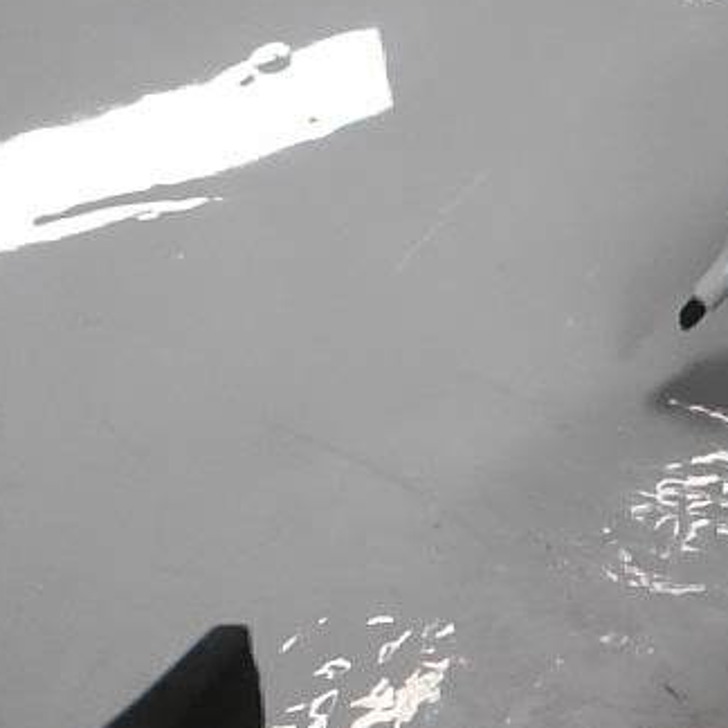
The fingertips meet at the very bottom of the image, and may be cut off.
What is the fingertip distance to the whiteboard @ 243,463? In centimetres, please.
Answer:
~11.8 cm.
